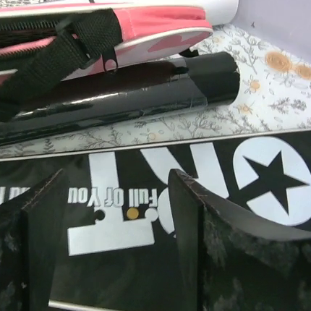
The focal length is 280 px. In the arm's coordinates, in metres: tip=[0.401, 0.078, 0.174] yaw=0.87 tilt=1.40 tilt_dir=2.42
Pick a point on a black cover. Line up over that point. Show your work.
Black cover: pixel (123, 217)
Spot straight below the gripper: (105, 236)
Gap right in the image ≈ 0.018 m
Gap up in the image ≈ 0.019 m
Image right, in the arm's axes = (cos(yaw), sin(yaw)) = (cos(0.87), sin(0.87)) = (0.645, 0.764)
Image up, in the arm's axes = (-sin(yaw), cos(yaw)) = (-0.764, 0.645)
Move = gap right × image right + gap up × image up = 0.018 × (0.645, 0.764) + 0.019 × (-0.764, 0.645) = (-0.003, 0.026) m
New position = tip + move = (0.401, 0.078) + (-0.003, 0.026) = (0.398, 0.104) m
Length of the move = √((-0.003)² + 0.026²) = 0.026 m
Lined up already (within 0.02 m)? 0.026 ≥ 0.02, so no
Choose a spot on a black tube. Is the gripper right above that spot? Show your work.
Black tube: pixel (103, 105)
Spot straight below the gripper: (105, 236)
Gap right in the image ≈ -0.007 m
Gap up in the image ≈ 0.124 m
Image right, in the arm's axes = (cos(yaw), sin(yaw)) = (cos(0.87), sin(0.87)) = (0.645, 0.764)
Image up, in the arm's axes = (-sin(yaw), cos(yaw)) = (-0.764, 0.645)
Move = gap right × image right + gap up × image up = -0.007 × (0.645, 0.764) + 0.124 × (-0.764, 0.645) = (-0.099, 0.075) m
New position = tip + move = (0.401, 0.078) + (-0.099, 0.075) = (0.302, 0.153) m
Length of the move = √((-0.099)² + 0.075²) = 0.124 m
Lined up (within 0.02 m)? 0.124 ≥ 0.02, so no
